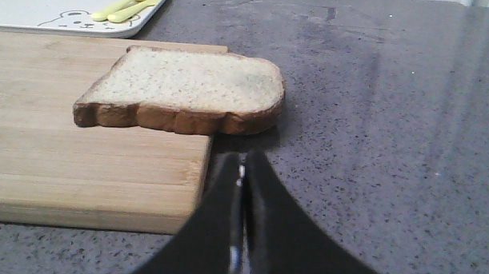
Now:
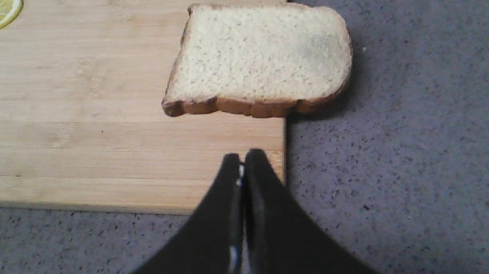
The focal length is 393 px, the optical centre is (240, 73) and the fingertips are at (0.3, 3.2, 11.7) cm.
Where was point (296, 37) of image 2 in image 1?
[231, 73]
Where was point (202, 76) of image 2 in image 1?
[128, 89]
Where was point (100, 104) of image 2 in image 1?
out of view
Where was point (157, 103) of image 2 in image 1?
[68, 115]
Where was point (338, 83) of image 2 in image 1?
[269, 104]
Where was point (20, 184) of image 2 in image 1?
out of view
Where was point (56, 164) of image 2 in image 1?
out of view
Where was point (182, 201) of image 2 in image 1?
[67, 198]
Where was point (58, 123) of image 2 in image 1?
out of view
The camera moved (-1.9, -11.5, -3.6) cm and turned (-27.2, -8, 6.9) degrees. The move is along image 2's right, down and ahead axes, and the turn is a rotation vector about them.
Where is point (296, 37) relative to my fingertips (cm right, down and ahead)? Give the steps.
Match in image 1: (231, 73)
Lens distortion: small
With the camera's turn undone = (231, 73) rotated by (27.2, 8, -6.9) degrees = (277, -132)
Parallax in y = -132 − 37 = -169 px
Pixels from centre = -132 − 73 = -205 px
Depth = (focal length × move down − pixels from centre × move ahead) ÷ parallax = (393 × (-11.5) − (-205) × (-3.6)) ÷ (-169) = (-4519.5 − 738) ÷ (-169) = -5257.5 ÷ (-169) = 31.1 cm
Right of the camera = (x − centre x) × depth ÷ focal length = (296 − 240) × 31.1 ÷ 393 = 4.4 cm
Down from the camera = (y − centre y) × depth ÷ focal length = (37 − 73) × 31.1 ÷ 393 = -2.8 cm
From the fingertips = (right, down, depth) − fingertips = (4.4, -2.8, 31.1) − (0.3, 3.2, 11.7) = (4.1, -6.0, 19.4) cm
Between the fingers? no
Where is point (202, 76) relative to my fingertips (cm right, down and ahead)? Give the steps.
Match in image 1: (128, 89)
Lens distortion: small
With the camera's turn undone = (128, 89) rotated by (27.2, 8, -6.9) degrees = (170, -95)
Parallax in y = -95 − 76 = -171 px
Pixels from centre = -95 − 73 = -168 px
Depth = (focal length × move down − pixels from centre × move ahead) ÷ parallax = (393 × (-11.5) − (-168) × (-3.6)) ÷ (-171) = (-4519.5 − 604.8) ÷ (-171) = -5124.3 ÷ (-171) = 30.0 cm
Right of the camera = (x − centre x) × depth ÷ focal length = (202 − 240) × 30.0 ÷ 393 = -2.9 cm
Down from the camera = (y − centre y) × depth ÷ focal length = (76 − 73) × 30.0 ÷ 393 = 0.2 cm
From the fingertips = (right, down, depth) − fingertips = (-2.9, 0.2, 30.0) − (0.3, 3.2, 11.7) = (-3.2, -3.0, 18.3) cm
Between the fingers? no
